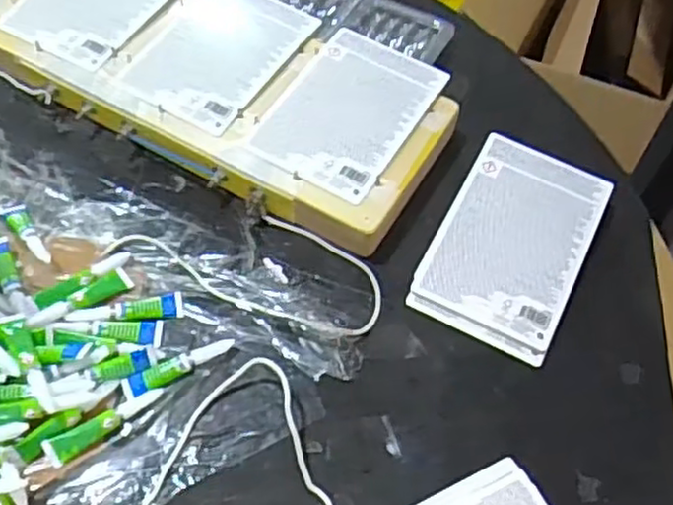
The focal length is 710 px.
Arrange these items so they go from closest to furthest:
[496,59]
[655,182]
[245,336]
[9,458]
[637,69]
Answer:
[9,458] < [245,336] < [496,59] < [655,182] < [637,69]

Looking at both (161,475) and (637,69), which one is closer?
(161,475)

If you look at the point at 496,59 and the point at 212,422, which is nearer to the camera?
the point at 212,422

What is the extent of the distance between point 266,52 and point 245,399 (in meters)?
0.316

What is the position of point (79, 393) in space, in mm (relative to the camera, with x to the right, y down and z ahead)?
(-176, 96, 495)

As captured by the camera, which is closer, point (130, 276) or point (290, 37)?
point (130, 276)

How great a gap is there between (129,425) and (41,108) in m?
0.323

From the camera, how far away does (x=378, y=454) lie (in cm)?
49.9

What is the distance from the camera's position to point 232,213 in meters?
0.603

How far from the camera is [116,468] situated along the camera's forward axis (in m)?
0.486

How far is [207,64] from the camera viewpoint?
0.635 m

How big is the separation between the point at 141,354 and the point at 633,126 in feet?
2.529

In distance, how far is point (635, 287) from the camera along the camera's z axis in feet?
1.896

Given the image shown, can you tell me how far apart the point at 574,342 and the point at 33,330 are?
40.3cm

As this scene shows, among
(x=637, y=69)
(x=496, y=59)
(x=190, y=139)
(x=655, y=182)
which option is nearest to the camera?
(x=190, y=139)

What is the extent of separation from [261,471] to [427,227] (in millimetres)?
237

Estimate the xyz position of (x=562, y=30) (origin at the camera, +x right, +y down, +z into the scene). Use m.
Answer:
(0.454, -0.447, 1.405)

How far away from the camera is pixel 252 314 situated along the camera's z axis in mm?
553

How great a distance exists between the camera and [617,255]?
1.921 feet

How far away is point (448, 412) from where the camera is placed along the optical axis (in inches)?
20.36

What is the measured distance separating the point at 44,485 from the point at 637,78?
3.937 feet

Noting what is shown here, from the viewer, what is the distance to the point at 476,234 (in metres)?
0.583

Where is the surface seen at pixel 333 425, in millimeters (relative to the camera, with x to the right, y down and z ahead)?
(-2, 125, 511)
